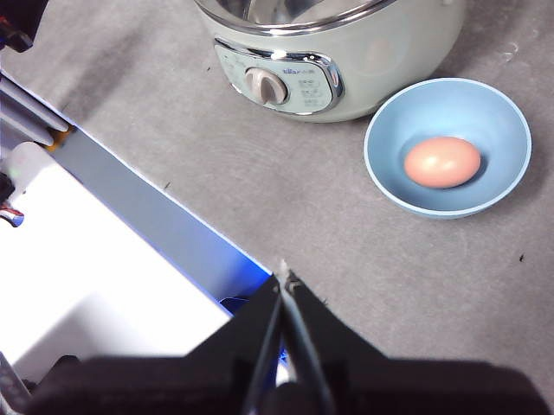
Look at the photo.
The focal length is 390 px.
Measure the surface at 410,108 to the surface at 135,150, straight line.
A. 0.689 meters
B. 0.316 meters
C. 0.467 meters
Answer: B
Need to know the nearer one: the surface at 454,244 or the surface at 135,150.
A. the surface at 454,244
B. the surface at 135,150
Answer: A
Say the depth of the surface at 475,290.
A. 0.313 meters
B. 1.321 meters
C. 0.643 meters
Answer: A
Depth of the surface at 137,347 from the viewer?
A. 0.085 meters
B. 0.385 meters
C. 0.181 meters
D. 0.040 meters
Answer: B
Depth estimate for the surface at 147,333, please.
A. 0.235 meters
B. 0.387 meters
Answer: B
